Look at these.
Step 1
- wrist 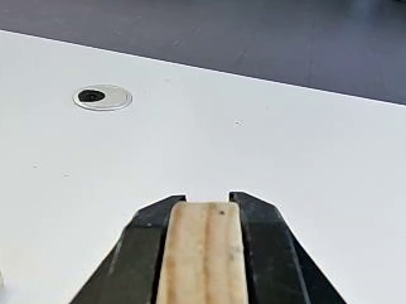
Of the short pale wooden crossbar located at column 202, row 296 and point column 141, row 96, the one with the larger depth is point column 141, row 96.
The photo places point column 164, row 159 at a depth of 31.4cm.
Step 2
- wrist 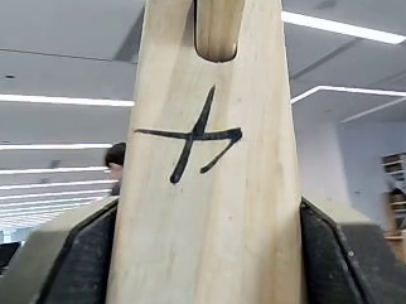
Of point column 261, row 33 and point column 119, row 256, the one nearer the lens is point column 119, row 256.
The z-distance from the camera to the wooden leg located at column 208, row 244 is 7.7cm.
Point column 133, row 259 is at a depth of 7.6cm.
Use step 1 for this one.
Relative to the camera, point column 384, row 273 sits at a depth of 23.5cm.
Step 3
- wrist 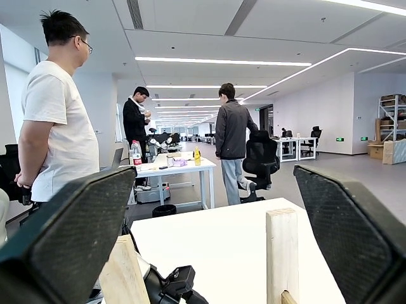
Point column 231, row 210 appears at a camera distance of 85.6cm.
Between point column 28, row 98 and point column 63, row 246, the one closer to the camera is point column 63, row 246.
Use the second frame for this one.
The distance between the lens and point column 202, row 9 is 9.6cm.
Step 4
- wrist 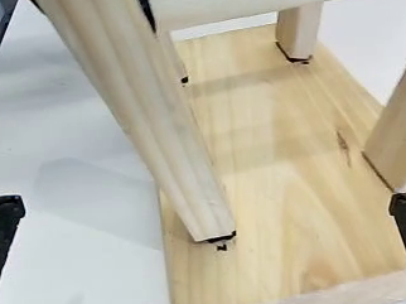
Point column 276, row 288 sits 15.7cm from the camera.
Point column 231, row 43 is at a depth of 33.3cm.
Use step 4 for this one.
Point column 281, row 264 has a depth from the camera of 16.5cm.
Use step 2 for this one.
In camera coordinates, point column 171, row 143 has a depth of 8.9cm.
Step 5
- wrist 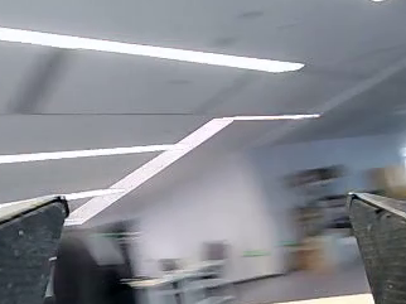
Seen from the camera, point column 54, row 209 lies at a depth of 9.2cm.
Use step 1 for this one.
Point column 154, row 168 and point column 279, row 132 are 13.1cm apart.
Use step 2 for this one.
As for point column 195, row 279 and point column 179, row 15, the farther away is point column 179, row 15.
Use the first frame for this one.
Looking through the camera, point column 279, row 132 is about 36.6cm away.
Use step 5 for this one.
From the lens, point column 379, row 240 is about 8.4cm away.
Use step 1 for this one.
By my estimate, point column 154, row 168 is 30.3cm from the camera.
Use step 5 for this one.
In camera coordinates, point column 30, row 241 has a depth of 7.5cm.
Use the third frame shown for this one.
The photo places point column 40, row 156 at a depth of 84.9cm.
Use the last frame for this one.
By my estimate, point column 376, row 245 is 8.6cm from the camera.
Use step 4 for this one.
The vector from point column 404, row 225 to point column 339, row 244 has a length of 8.0cm.
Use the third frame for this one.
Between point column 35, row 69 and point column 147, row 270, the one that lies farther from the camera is point column 35, row 69.
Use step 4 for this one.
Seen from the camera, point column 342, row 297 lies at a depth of 15.8cm.
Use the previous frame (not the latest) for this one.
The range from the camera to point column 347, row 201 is 18.8cm.
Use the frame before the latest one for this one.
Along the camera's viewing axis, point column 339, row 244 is 16.9cm out.
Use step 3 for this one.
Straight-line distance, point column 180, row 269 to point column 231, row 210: 52.7cm.
